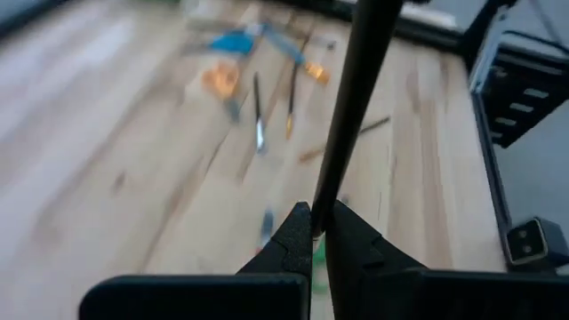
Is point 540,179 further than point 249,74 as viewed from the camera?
Yes

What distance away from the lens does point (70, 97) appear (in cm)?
37.5

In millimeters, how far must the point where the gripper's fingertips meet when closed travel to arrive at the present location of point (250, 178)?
241

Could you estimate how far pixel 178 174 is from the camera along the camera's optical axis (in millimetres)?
333

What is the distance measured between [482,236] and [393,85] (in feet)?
0.898

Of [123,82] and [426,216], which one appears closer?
[426,216]

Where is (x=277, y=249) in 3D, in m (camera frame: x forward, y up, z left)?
(0.068, -0.021, 0.002)

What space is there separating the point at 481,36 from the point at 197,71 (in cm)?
52.4

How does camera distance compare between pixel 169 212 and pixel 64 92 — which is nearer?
pixel 169 212

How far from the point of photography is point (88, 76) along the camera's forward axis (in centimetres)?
40.2

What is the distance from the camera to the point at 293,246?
0.069 metres

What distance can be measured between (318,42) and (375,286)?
54.8 centimetres

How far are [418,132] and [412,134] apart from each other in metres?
0.013

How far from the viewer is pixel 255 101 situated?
0.419 m

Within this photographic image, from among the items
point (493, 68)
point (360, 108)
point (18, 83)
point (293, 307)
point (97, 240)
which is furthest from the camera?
point (493, 68)

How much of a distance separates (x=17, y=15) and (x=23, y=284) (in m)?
0.414

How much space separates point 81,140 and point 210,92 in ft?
0.567

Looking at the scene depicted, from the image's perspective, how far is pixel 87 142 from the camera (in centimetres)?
33.9

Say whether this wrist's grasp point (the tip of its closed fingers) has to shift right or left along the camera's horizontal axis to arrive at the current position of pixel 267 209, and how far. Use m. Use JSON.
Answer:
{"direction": "left", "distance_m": 0.032}

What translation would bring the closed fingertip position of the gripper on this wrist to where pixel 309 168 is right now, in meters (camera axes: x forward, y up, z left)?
(0.256, 0.012, -0.019)

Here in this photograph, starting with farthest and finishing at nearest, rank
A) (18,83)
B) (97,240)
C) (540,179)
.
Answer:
1. (540,179)
2. (18,83)
3. (97,240)

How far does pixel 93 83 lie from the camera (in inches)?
15.57

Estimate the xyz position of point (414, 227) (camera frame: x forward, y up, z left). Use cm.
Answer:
(33.9, -7.6, -15.1)

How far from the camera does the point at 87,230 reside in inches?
11.06

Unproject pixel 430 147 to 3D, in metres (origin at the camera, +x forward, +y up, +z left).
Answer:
(0.422, 0.023, -0.211)

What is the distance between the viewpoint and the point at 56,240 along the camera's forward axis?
271 millimetres

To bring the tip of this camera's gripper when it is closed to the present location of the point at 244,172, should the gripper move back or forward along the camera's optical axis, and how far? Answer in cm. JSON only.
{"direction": "forward", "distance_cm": 23.8}
